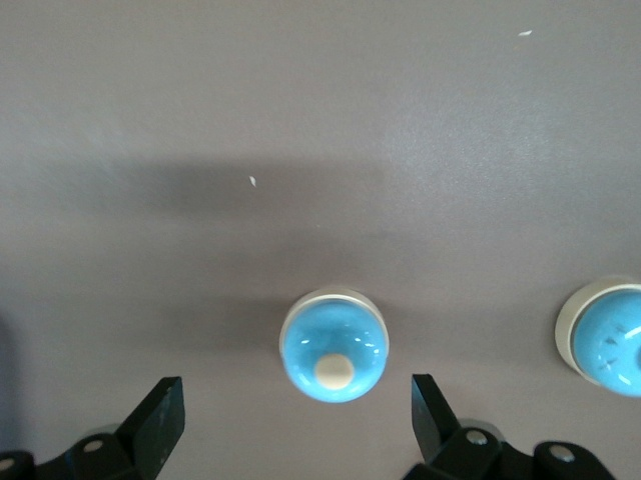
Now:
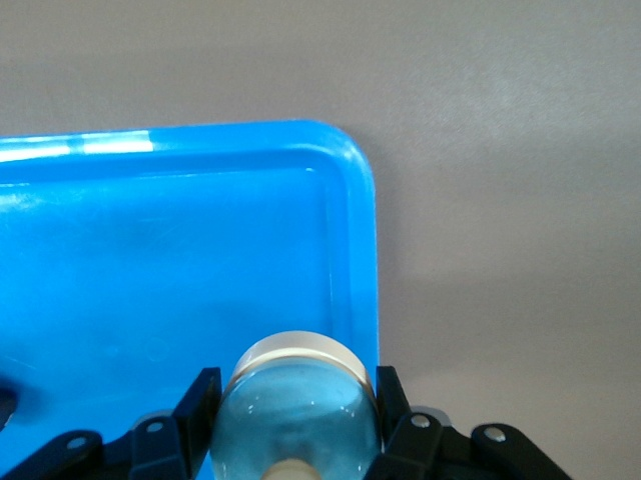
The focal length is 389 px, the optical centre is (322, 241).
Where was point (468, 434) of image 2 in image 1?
on the gripper
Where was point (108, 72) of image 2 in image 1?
out of view
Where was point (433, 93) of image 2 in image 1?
[43, 285]
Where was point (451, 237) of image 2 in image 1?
[62, 406]
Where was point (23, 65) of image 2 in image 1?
out of view
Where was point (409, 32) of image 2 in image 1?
[21, 232]
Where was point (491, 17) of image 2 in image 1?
[93, 231]
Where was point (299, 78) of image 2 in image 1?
out of view
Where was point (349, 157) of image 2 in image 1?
out of view
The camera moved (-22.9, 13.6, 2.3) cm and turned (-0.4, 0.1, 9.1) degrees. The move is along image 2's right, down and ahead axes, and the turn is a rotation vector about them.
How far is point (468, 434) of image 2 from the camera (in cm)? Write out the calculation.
Same point in image 1: it moves with the camera, so can't triangulate
Estimated depth ≈ 25.6 cm
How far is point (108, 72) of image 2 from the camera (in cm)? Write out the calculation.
Same point in image 1: out of view, so can't triangulate
Estimated depth ≈ 21.4 cm
